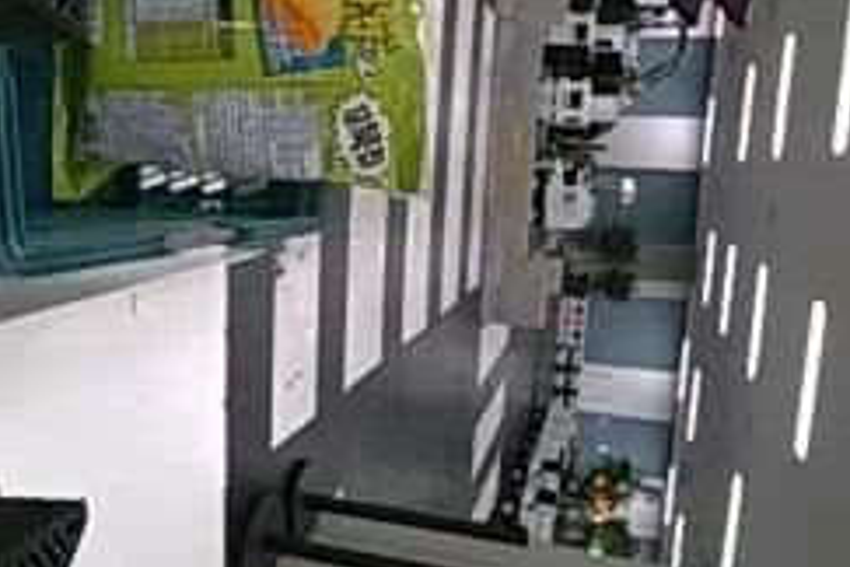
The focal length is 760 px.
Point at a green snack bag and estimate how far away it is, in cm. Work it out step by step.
Position in the image: (246, 71)
Endpoints: (56, 59), (420, 55)
Apparent size = sqrt((420 - 56)**2 + (59 - 55)**2) = 364 px
Real size ~ 22.5 cm
Depth = focal length * real size / apparent size = 760 * 22.5 / 364 = 47.0 cm
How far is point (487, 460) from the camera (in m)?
8.142
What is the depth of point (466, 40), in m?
5.214
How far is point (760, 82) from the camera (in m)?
9.206
